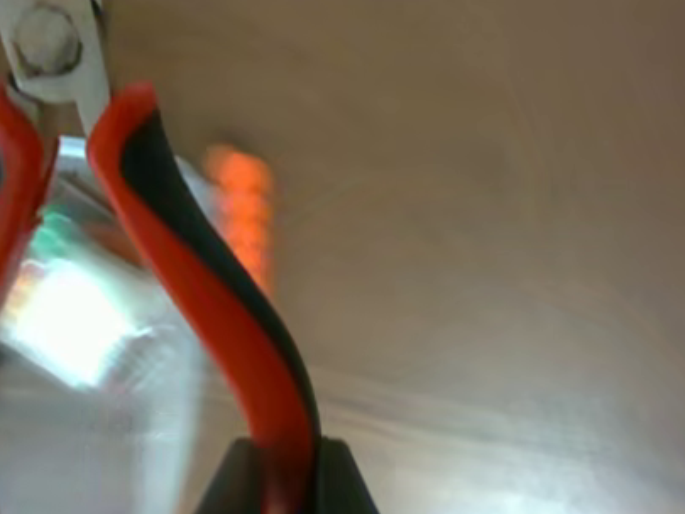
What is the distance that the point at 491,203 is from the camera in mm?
298

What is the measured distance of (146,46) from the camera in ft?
0.96

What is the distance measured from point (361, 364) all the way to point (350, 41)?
0.17 metres

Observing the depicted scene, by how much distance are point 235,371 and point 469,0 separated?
25.9 centimetres

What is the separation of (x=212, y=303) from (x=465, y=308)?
23.4cm

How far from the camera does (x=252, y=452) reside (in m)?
0.08

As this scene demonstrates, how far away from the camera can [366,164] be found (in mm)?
297

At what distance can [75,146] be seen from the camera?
29.3 cm

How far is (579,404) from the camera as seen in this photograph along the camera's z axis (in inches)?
12.18

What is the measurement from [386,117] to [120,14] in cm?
15.6

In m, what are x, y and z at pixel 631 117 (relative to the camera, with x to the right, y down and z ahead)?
(0.144, -0.070, 0.292)

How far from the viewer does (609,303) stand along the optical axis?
30.3 cm

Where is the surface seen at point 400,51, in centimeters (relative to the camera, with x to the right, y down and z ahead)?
(2.9, -10.7, 29.0)

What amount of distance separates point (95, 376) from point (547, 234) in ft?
0.88

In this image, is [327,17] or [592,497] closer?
[327,17]

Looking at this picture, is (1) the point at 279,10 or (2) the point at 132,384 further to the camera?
(2) the point at 132,384

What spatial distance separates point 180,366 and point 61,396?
0.258 ft

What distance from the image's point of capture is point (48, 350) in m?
0.31

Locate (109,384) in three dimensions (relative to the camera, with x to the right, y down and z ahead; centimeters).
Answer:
(-14.0, 7.7, 31.4)

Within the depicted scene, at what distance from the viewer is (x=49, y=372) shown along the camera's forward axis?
31.4cm

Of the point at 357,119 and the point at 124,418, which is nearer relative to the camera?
the point at 357,119
